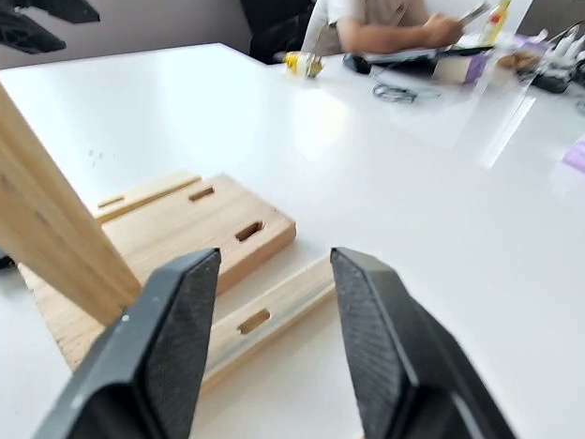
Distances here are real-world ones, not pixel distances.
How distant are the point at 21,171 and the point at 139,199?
0.230m

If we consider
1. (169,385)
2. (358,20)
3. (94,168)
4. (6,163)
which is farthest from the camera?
(358,20)

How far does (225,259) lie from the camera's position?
271 millimetres

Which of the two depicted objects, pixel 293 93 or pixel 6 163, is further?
pixel 293 93

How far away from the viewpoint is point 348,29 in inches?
39.84

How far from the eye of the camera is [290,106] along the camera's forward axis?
646 millimetres

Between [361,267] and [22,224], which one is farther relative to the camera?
[22,224]

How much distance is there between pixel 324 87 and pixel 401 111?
0.202m

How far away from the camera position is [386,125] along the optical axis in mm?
616

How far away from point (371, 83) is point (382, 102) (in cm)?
13.0

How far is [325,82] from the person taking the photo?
2.565 feet

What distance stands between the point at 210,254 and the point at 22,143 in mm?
97

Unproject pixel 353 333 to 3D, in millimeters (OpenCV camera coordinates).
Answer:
(17, 32, 78)

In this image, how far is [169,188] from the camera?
356 millimetres

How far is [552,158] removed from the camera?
22.07 inches

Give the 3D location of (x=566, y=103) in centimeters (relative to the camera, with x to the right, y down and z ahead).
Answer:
(77.3, -32.5, 83.3)

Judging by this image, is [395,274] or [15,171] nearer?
[395,274]

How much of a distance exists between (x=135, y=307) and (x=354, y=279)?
0.182 feet

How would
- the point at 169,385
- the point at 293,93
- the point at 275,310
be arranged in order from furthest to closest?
the point at 293,93 > the point at 275,310 > the point at 169,385

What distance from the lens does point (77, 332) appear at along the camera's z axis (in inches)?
8.19

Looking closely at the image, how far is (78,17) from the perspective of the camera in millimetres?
271

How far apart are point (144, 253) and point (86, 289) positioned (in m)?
0.107

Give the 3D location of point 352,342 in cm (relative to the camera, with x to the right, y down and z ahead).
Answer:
(1.7, 3.5, 7.9)
